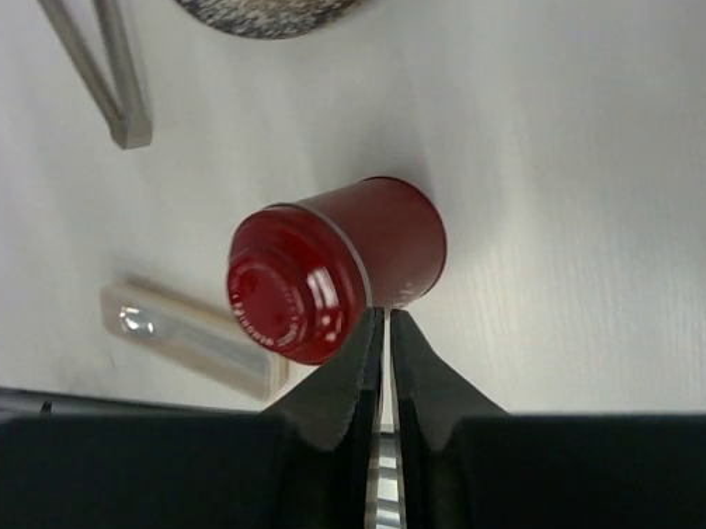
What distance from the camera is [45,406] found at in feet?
2.244

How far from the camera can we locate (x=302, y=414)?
8.1 centimetres

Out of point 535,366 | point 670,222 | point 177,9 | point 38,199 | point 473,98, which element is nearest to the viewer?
point 670,222

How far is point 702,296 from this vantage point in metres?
0.271

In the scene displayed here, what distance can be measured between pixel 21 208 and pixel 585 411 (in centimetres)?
58.0

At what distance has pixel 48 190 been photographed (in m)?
0.563

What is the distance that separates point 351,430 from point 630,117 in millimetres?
257

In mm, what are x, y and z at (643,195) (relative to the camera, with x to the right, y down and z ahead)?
(150, -36, 273)

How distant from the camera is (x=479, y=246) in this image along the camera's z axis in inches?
13.01

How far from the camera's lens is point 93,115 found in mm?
493

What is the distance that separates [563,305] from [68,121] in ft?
1.507

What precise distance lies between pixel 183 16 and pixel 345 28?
14.3 centimetres

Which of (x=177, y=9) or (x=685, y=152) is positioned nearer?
(x=685, y=152)

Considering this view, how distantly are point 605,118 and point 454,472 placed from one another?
276mm

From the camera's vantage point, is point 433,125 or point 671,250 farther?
point 433,125

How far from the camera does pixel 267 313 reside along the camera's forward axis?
0.889ft

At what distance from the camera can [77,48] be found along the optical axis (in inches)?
17.50

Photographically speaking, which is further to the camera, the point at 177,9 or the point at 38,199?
the point at 38,199

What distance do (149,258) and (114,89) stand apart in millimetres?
148

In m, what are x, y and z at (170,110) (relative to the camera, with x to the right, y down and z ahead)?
(-0.143, -0.122, 0.440)

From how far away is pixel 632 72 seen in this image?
0.853 feet

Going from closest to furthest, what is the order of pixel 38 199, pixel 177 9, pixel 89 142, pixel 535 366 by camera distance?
pixel 535 366
pixel 177 9
pixel 89 142
pixel 38 199

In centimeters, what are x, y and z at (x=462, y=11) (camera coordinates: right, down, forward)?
(6.1, -14.0, 29.7)
